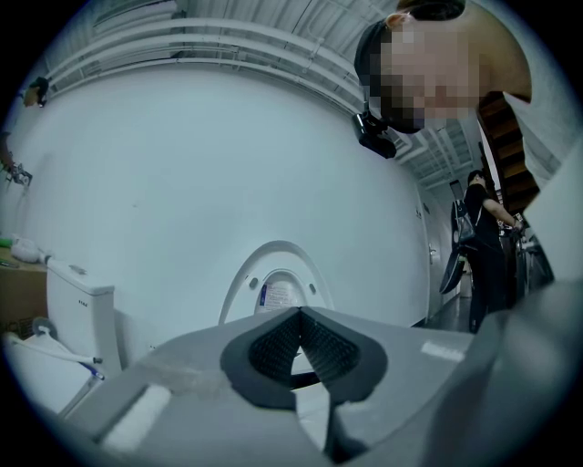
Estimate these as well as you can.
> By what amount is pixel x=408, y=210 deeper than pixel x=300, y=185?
624 millimetres
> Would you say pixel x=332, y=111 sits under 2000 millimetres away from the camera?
yes
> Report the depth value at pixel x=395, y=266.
1003 millimetres
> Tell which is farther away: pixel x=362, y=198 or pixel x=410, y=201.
pixel x=410, y=201
